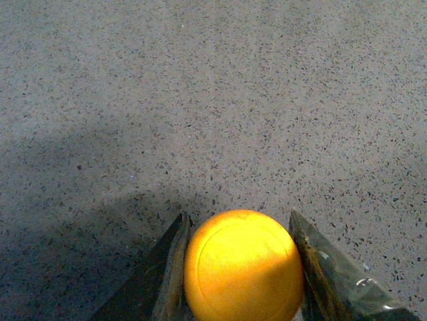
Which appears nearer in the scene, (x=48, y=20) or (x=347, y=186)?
(x=347, y=186)

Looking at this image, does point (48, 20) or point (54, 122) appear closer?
point (54, 122)

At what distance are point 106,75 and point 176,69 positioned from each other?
0.056 metres

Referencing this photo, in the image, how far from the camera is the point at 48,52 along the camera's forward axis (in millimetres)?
225

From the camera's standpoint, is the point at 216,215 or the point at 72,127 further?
the point at 72,127

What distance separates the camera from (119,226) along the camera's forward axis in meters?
0.152

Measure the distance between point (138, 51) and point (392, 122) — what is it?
0.695 feet

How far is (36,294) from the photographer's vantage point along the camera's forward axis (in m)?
0.133

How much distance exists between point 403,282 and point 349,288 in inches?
4.36

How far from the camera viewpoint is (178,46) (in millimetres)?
231

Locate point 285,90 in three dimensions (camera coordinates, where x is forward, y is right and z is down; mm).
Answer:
(212, 57, -59)

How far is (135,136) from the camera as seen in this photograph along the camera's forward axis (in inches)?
7.19

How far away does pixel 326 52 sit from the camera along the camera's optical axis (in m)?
0.240

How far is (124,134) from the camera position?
183 millimetres

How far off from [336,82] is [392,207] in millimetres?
110

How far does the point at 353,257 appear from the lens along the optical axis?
0.148 meters

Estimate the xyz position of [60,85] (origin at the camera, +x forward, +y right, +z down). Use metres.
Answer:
(0.206, -0.120, -0.062)
